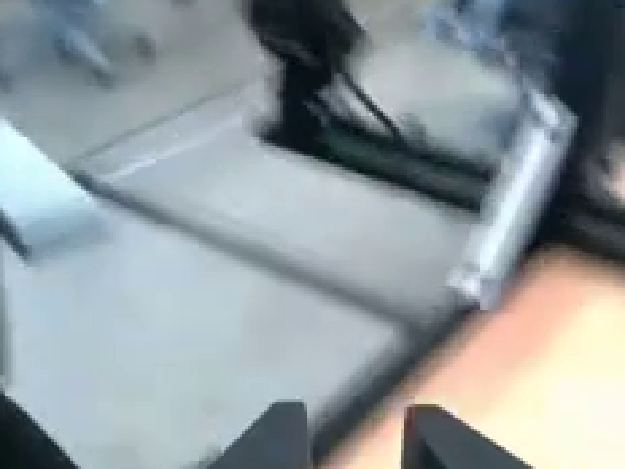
The additional distance from the camera to point (47,128), beyond point (478,357), is 2.32 m.
From the viewpoint of this photo, point (410,365) is 0.54 m away.
Point (36,354) and point (79,28) differ in depth, and the closer of them is point (36,354).
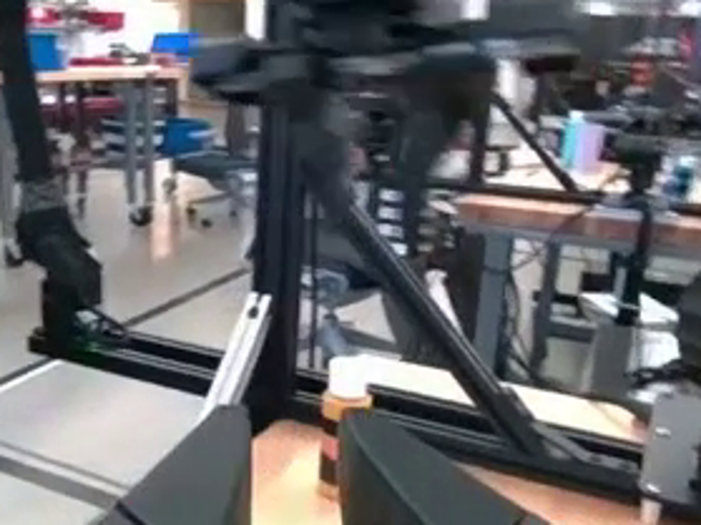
The additional distance from the camera to point (109,473), beyond point (295,66), is 1.80 m.
From the viewpoint of this photo, point (363,390) is 0.57 m away.
Point (390,11) and point (56,413) differ in depth, and the closer of them is point (390,11).
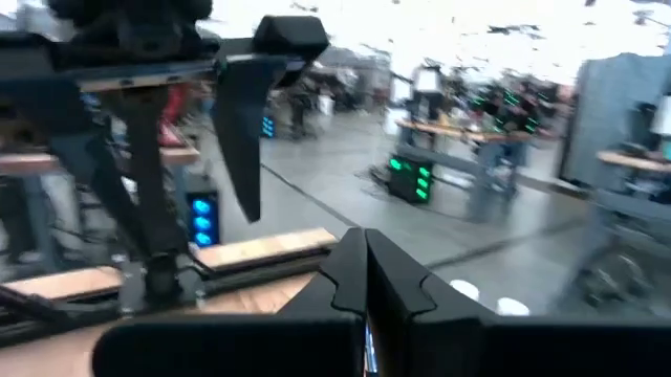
The additional distance from the camera to point (659,190), beyond point (298,259), is 1.56 m.
From the viewpoint of this photo, point (392,218) is 3.22 m away.
Point (209,276) and point (622,102) differ in depth, and the closer of them is point (209,276).
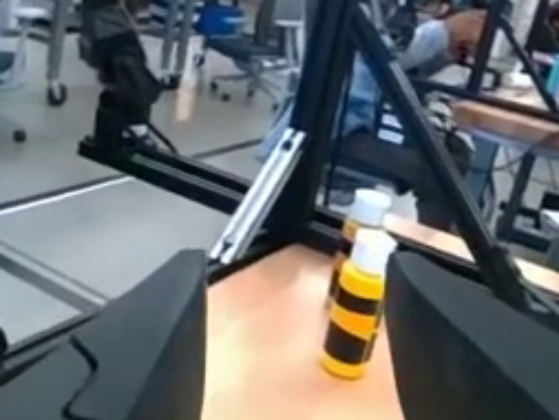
The additional distance from the camera to point (175,237), beyond point (235,273), is 2.16 m.
From the viewpoint of this photo, point (237,23) is 5.24 m away.
Point (151,142) and point (230,158) differ in depth, and the closer of them is point (151,142).
